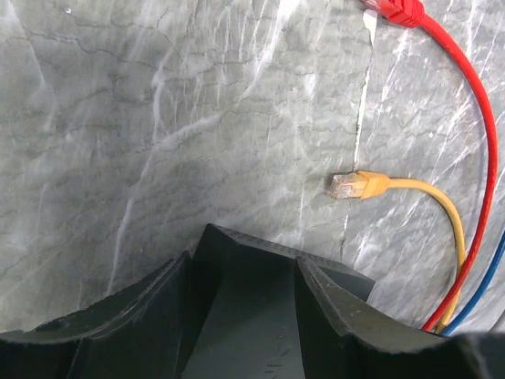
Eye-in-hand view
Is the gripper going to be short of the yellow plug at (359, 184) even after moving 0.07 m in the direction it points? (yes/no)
no
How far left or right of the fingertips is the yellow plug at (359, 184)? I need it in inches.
right by 2 in
